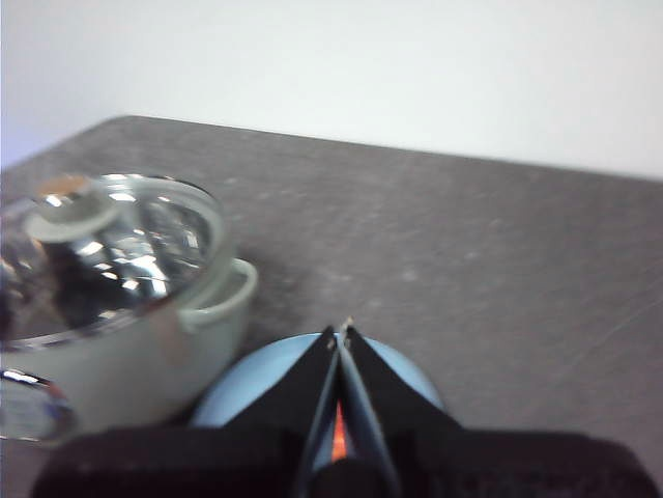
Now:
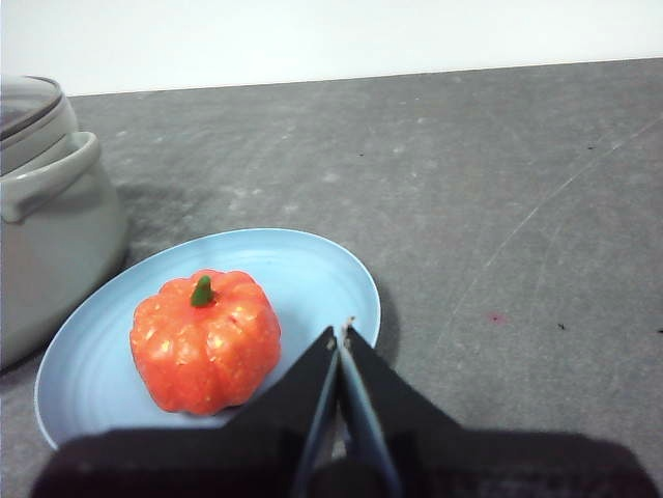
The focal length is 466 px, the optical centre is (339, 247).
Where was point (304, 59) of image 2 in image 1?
[395, 128]
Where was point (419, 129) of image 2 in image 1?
[492, 233]
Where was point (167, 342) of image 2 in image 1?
hidden
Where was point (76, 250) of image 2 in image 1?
[223, 346]
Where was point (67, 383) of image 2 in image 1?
hidden
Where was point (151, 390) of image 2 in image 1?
hidden
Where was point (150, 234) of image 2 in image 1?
[259, 308]
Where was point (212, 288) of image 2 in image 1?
hidden
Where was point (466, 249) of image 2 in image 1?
[519, 385]
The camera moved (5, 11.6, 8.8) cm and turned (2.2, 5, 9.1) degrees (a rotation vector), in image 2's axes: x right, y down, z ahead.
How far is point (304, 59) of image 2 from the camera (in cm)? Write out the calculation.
Same point in image 1: (395, 128)
Lens distortion: small
Corrected for the turn = (395, 128) rotated by (-2.2, -5, -9.1) degrees = (336, 143)
Shift in y = 143 − 59 = 84 px
Pixels from centre = 143 − 247 = -104 px
Depth = (focal length × move down − pixels from centre × move ahead) / shift = (466 × 11.6 − (-104) × 8.8) / 84 = (5405.6 − (-915.2)) / 84 = 6320.8 / 84 = 75.2 cm
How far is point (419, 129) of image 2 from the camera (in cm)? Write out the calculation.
Same point in image 1: (492, 233)
Lens distortion: small
Corrected for the turn = (492, 233) rotated by (-2.2, -5, -9.1) degrees = (445, 231)
Shift in y = 231 − 129 = 102 px
Pixels from centre = 231 − 247 = -16 px
Depth = (focal length × move down − pixels from centre × move ahead) / shift = (466 × 11.6 − (-16) × 8.8) / 102 = (5405.6 − (-140.8)) / 102 = 5546.4 / 102 = 54.4 cm
